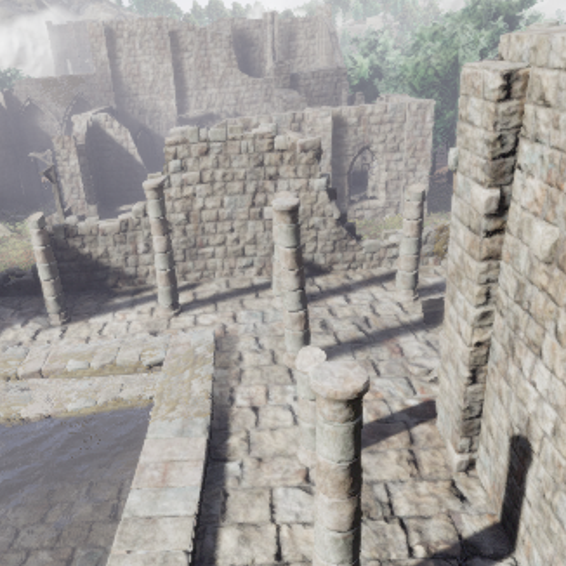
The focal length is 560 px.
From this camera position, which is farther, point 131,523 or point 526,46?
point 131,523

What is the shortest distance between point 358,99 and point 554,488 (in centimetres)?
3485

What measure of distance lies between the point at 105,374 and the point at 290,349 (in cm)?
475

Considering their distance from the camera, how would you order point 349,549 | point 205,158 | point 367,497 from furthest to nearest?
point 205,158
point 367,497
point 349,549

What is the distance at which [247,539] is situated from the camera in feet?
28.1

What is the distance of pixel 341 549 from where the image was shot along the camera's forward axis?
6346 mm

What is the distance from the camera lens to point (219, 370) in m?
13.3

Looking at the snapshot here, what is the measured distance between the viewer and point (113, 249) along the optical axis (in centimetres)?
1832

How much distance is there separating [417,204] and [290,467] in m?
8.65

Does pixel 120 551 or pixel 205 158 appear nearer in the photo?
pixel 120 551

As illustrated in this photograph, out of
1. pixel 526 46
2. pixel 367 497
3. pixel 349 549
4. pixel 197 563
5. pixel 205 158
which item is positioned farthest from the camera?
pixel 205 158

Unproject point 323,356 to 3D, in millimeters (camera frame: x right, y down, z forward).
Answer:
(656, 1298, 9624)

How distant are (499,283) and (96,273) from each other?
13822mm

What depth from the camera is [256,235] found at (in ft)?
61.0

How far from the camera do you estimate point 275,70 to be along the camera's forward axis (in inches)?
1840

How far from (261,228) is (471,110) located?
10.7m

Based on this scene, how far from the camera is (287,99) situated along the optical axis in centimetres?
3807

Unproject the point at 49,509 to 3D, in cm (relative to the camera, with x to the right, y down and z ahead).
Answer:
(-431, 418, 947)

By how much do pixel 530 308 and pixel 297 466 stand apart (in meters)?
4.91

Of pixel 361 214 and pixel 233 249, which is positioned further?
pixel 361 214

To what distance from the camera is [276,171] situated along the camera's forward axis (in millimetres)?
17890

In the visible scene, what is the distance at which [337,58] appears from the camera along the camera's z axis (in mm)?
48535

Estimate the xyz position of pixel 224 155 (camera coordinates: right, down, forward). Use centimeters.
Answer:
(-190, -390, 1759)
